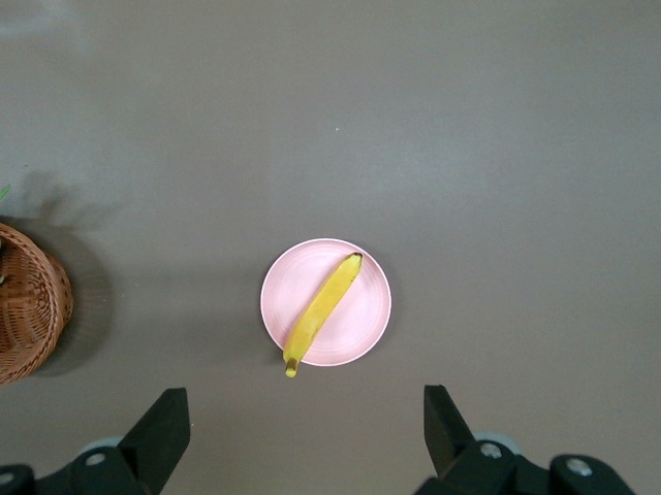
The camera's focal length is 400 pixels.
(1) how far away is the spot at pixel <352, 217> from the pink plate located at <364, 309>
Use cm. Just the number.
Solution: 14.5
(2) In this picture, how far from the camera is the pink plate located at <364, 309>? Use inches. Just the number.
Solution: 24.4
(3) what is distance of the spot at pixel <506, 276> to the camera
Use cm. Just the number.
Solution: 62.0
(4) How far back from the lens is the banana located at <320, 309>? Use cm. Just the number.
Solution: 58.9
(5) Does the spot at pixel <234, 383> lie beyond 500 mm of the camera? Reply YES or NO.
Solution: YES.
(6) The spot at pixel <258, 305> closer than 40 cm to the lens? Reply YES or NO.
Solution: NO.
